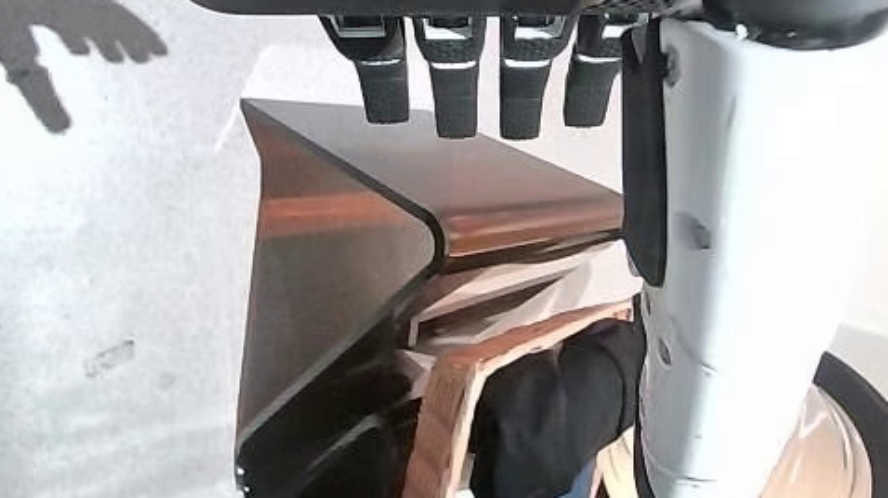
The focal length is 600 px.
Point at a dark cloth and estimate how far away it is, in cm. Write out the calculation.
Location: (550, 409)
Endpoints: (528, 357), (582, 467)
Size in pixels = √((582 - 528)² + (467 - 357)²) = 123 px
True size ≈ 8.6 cm
Depth = focal length × true size / size in pixels = 600 × 8.6 / 123 = 42.0 cm
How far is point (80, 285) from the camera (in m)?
0.568
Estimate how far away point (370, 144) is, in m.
0.593
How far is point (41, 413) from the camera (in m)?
0.559
